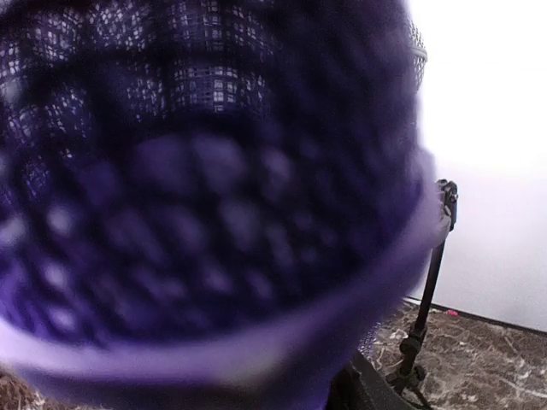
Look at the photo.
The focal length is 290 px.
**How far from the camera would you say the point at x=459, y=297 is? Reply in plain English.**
It's 45.4 centimeters away.

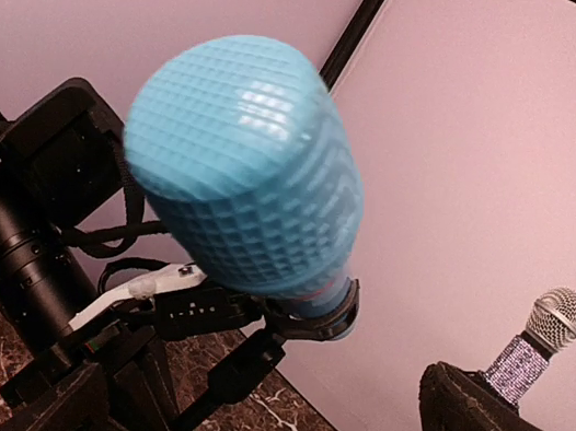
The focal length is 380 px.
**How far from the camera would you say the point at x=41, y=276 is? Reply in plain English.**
It's 16.6 centimeters away.

